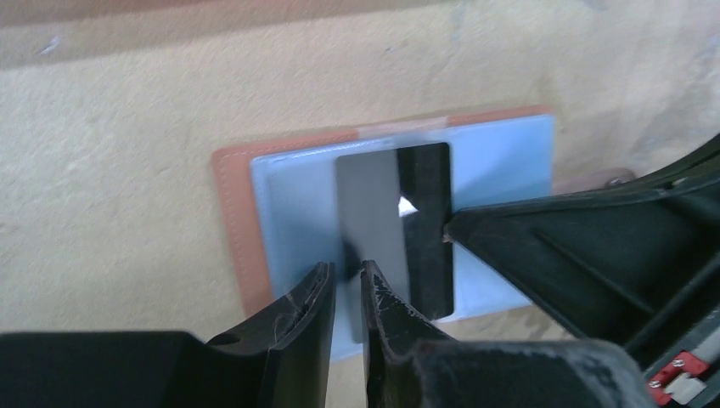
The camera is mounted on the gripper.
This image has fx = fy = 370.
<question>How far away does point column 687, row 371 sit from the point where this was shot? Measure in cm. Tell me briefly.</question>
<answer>Point column 687, row 371 has a depth from the camera of 11.2 cm.</answer>
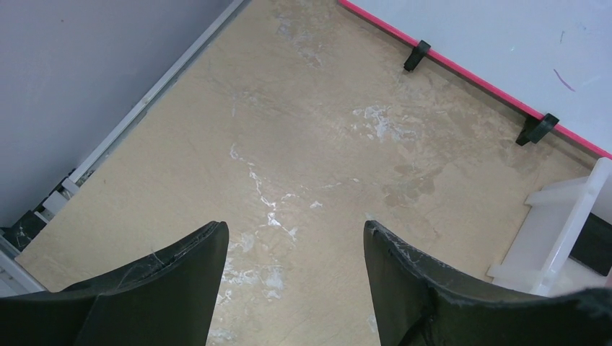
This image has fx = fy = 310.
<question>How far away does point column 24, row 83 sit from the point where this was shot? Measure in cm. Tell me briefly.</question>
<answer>Point column 24, row 83 has a depth from the camera of 27.7 cm.</answer>
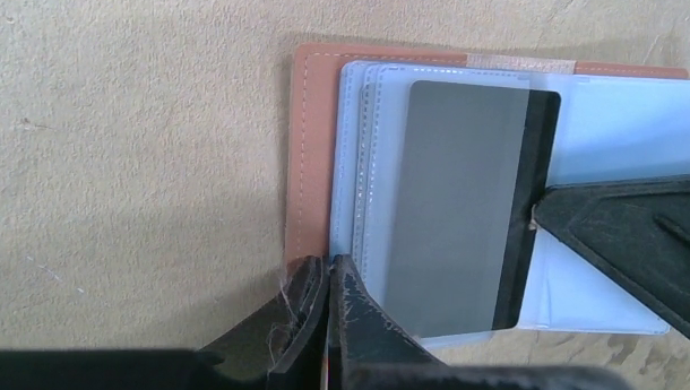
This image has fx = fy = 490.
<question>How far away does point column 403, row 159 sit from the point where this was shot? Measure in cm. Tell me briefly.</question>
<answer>Point column 403, row 159 has a depth from the camera of 14.7 cm.</answer>
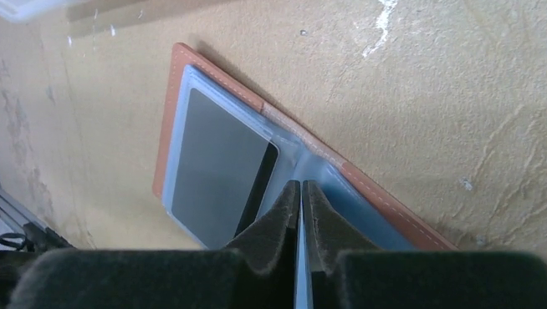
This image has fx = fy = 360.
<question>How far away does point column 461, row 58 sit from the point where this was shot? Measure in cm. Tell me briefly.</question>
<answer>Point column 461, row 58 has a depth from the camera of 10.1 cm.</answer>
